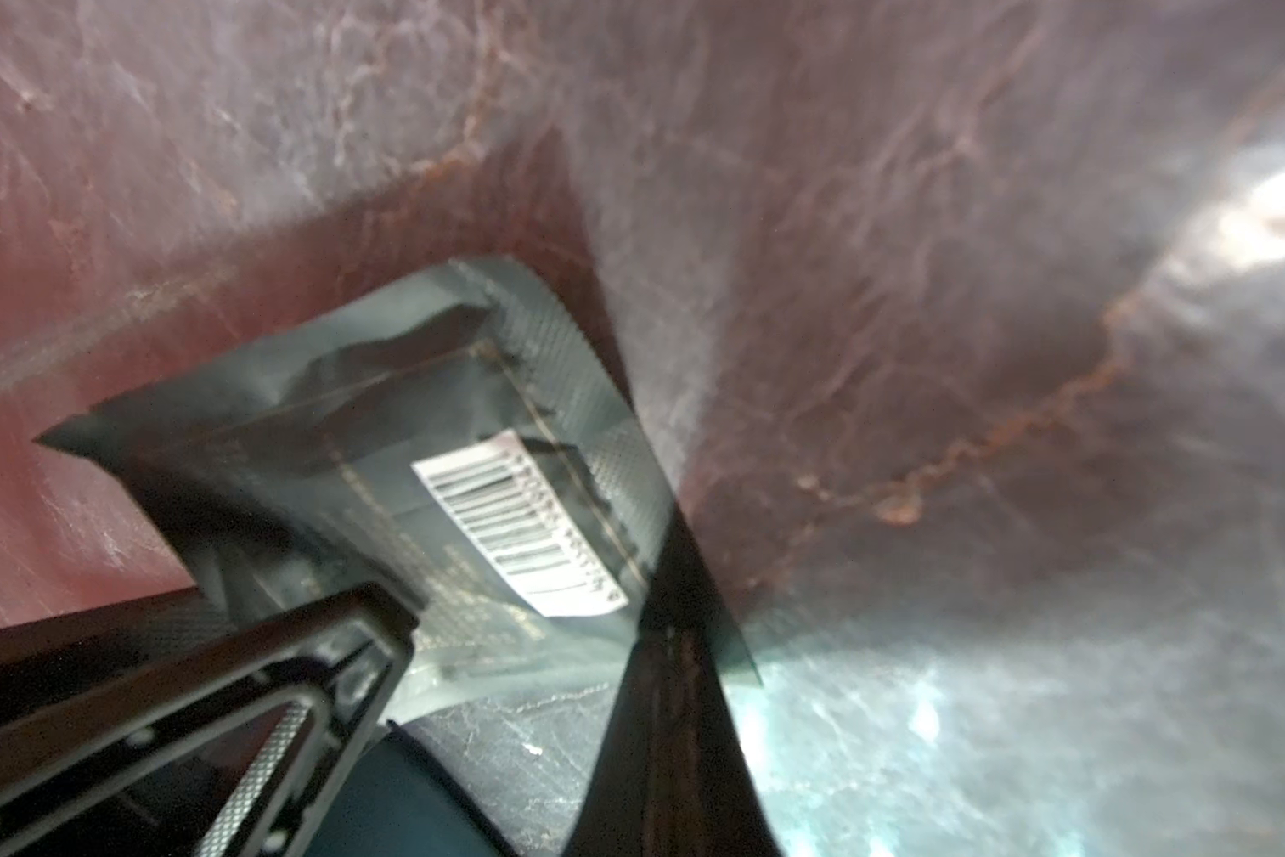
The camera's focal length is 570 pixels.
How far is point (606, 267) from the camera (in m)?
0.065
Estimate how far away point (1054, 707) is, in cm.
7.1
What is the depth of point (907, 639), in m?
0.075
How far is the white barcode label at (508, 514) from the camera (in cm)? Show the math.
Physical size ≈ 3.5 cm
Endpoints: (463, 448), (576, 616)
Size in the image = sqrt((576 - 463)^2 + (616 - 448)^2) = 202 px
Distance = focal length * physical size / size in the image = 570 * 3.5 / 202 = 9.9 cm
